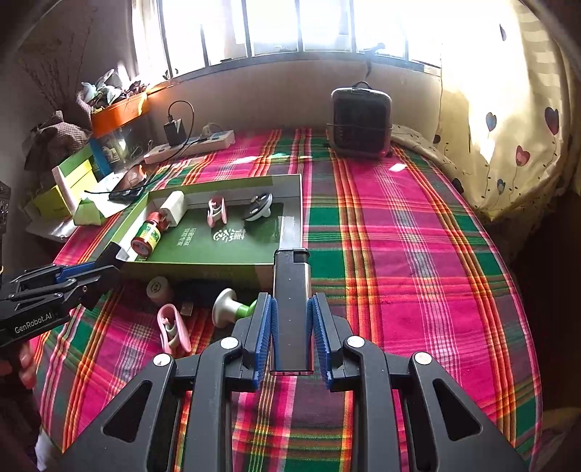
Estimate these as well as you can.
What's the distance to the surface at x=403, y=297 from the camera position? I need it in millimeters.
182 millimeters
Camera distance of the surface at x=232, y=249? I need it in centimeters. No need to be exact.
24 centimeters
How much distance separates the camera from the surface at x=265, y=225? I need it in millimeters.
264 millimeters
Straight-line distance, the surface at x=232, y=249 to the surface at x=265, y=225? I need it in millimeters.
50 millimeters
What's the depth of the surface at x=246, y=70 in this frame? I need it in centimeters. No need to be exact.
47 centimeters
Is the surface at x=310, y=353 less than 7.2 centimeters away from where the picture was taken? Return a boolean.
False
